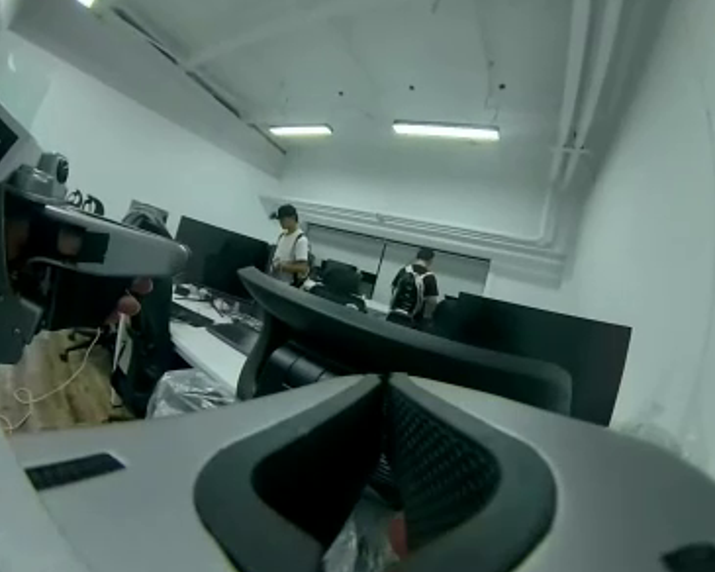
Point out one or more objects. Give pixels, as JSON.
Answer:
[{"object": "headrest", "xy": [412, 353]}]

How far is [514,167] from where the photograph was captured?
3.44 meters

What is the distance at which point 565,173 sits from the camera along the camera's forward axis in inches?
109.36

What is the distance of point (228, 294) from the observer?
77.34 inches

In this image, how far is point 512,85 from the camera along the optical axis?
2383mm

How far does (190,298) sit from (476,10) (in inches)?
118.69

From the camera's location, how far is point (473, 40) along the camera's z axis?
198.8 cm

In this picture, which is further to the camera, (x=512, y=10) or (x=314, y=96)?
(x=314, y=96)

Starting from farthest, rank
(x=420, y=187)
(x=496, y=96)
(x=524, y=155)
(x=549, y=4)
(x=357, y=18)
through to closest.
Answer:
(x=420, y=187)
(x=524, y=155)
(x=496, y=96)
(x=357, y=18)
(x=549, y=4)

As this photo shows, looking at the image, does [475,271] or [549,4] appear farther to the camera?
[475,271]

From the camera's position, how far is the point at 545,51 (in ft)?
5.87

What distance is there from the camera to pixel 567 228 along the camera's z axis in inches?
126.46

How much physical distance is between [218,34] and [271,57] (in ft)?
2.54

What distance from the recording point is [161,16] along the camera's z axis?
2.54 metres

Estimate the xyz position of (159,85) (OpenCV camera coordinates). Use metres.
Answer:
(-3.034, -2.787, 3.376)

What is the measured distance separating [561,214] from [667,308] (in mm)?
2954

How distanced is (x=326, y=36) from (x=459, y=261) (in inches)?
138.17

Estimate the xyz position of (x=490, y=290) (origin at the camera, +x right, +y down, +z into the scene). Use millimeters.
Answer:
(1897, 111, 4001)
